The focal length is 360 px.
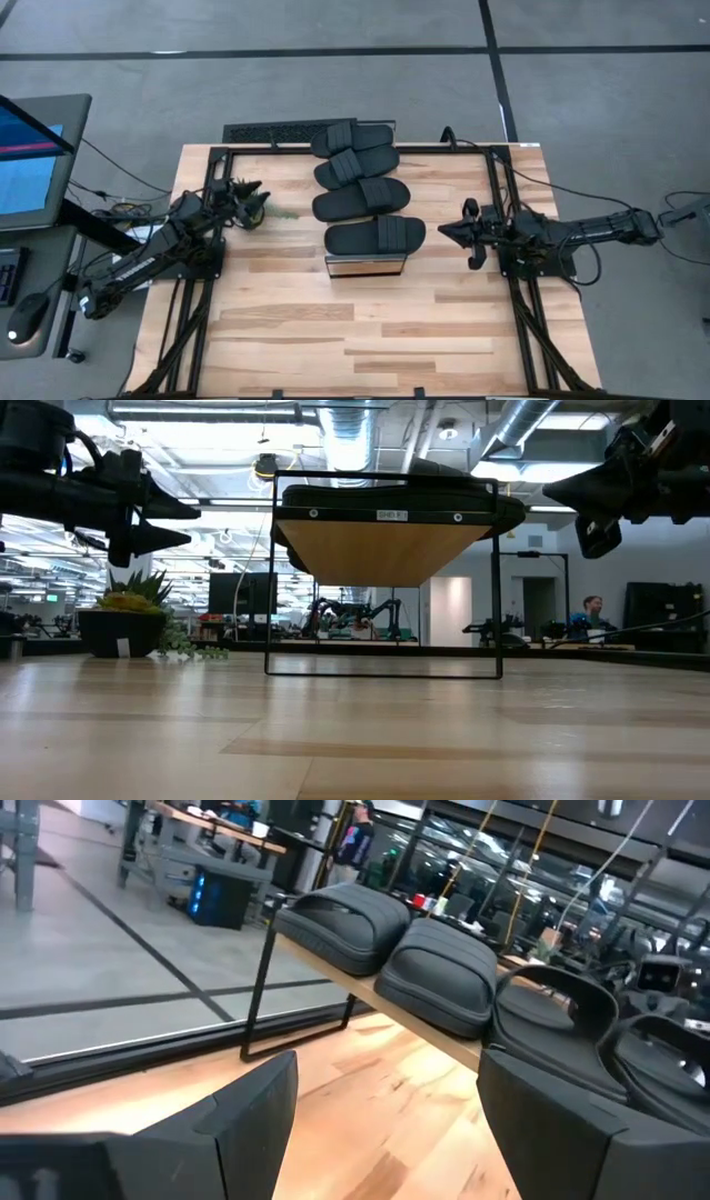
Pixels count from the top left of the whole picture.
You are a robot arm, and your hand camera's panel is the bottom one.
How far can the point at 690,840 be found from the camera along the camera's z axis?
382.5 cm

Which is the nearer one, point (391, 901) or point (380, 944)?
point (380, 944)

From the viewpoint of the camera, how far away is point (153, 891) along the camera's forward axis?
11.388ft

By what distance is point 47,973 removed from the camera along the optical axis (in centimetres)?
190.2

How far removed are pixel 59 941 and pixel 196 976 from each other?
2.672ft

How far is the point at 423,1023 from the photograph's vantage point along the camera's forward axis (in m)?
0.265

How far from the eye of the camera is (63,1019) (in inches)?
64.46

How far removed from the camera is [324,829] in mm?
4342

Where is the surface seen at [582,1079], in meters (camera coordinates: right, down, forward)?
(0.134, 0.045, 0.211)

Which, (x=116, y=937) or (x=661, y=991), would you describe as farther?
(x=116, y=937)

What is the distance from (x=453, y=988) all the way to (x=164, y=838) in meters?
3.779

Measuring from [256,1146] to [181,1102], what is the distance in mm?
268

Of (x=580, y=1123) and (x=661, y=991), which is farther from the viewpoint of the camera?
(x=661, y=991)

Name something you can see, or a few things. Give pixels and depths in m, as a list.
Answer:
- slides [444,971]: 0.273 m

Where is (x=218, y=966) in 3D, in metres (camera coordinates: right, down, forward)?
(-1.072, -0.290, 2.785)

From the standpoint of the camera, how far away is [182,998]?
7.174 ft

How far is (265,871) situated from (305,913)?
12.968 feet

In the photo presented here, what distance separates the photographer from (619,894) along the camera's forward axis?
4.063 m
